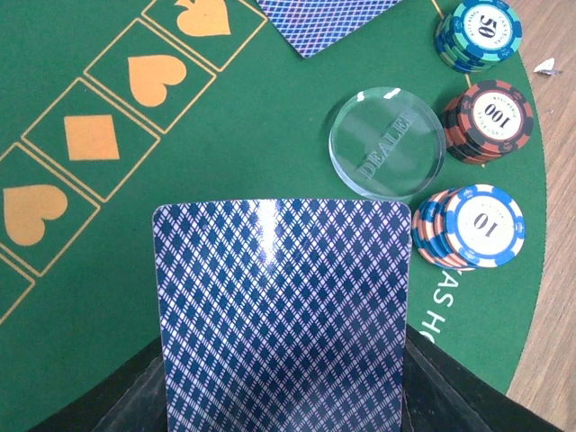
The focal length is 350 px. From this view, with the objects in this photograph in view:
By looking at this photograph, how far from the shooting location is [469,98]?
0.588ft

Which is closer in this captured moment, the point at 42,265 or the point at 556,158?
the point at 42,265

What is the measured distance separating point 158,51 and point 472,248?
0.189m

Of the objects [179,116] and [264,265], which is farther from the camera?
[179,116]

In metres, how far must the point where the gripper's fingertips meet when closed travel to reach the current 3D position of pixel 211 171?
0.111

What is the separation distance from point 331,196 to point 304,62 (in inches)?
3.02

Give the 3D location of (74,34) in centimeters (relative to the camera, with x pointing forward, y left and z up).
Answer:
(18.6, 11.3, 9.9)

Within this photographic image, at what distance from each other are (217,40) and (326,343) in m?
0.177

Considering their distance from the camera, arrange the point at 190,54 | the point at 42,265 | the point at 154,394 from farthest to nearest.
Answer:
the point at 190,54 → the point at 42,265 → the point at 154,394

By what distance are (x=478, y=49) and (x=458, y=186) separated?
0.075m

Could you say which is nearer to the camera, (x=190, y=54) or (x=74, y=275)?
(x=74, y=275)

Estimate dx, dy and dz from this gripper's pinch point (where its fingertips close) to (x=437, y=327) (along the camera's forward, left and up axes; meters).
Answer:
(0.082, -0.076, -0.020)

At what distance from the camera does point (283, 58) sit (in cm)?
19.3

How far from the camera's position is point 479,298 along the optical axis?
181 mm

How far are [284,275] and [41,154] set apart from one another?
165mm

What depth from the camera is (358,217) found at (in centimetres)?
7.3

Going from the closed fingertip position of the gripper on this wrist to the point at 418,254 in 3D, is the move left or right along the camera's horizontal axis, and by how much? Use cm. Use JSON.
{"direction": "right", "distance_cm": 6.7}

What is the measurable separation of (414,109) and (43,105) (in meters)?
0.194

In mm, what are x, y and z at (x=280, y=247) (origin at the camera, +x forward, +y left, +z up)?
(72, 1, -6)

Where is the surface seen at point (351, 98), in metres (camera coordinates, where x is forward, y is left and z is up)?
(0.186, -0.034, 0.064)

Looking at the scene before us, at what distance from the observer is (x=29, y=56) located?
182mm

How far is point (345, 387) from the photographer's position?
7.8cm

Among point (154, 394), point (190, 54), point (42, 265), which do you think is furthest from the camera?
point (190, 54)

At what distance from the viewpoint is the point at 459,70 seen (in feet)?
0.653

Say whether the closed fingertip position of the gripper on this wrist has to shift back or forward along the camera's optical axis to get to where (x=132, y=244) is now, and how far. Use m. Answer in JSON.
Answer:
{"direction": "forward", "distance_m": 0.076}

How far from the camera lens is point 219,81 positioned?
18.8cm

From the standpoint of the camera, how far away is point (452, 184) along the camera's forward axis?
189 mm
